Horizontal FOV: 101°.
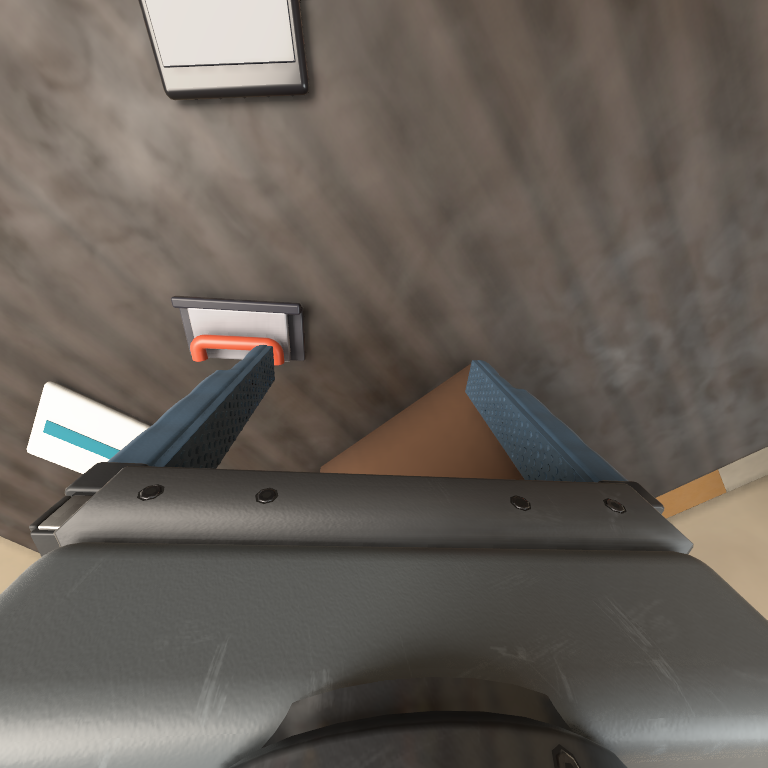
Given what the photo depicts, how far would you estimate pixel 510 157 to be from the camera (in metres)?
0.197

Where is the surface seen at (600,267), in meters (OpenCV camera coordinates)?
(0.160, -0.086, 0.231)

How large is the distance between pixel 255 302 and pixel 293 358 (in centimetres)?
5.1

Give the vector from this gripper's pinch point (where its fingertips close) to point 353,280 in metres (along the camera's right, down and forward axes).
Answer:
(-0.016, -0.066, 0.021)

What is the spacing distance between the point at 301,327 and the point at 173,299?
0.088 meters

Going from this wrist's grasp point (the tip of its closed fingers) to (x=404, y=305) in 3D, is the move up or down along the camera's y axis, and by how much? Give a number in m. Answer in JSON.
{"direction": "up", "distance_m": 0.051}

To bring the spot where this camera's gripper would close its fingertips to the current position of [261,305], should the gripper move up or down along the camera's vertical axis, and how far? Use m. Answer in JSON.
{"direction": "up", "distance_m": 0.047}

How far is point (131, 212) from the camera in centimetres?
20.4

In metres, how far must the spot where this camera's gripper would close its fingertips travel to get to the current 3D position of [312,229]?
0.104

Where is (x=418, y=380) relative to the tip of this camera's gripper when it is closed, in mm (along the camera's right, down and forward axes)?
(37, 6, 63)

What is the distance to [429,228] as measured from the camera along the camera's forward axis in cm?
21.4

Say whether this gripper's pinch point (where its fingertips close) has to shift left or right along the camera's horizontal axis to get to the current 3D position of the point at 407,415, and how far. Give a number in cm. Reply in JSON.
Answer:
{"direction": "right", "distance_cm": 2.7}

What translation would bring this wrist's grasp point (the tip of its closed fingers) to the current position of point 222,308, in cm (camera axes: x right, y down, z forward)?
(-10.9, -4.4, 1.5)

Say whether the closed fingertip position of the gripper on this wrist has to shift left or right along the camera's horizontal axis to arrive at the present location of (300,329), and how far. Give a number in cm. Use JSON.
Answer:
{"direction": "left", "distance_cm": 5.7}

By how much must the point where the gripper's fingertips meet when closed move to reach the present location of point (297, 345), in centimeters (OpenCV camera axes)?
(-6.1, -2.1, 3.8)

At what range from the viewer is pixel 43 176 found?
194 mm

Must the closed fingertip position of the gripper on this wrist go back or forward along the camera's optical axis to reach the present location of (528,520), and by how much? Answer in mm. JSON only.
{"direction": "back", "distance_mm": 139}

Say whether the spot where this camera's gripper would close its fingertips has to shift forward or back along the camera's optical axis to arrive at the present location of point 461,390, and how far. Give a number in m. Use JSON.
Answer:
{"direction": "forward", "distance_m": 0.037}

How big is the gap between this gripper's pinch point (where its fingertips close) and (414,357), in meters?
0.063
